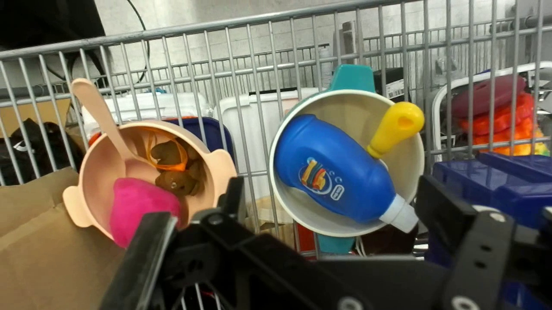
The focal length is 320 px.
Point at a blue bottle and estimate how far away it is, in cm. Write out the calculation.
Pixel: (324, 165)
Endpoints: (330, 210), (365, 150)
Span in the image = √((365 - 330)² + (210 - 150)²) = 69 px
Physical span ≈ 5.7 cm
Distance from the camera = focal length · physical span / span in the image = 320 · 5.7 / 69 = 26.4 cm
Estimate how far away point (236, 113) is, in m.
0.70
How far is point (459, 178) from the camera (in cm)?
26.4
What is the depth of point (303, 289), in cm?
7.3
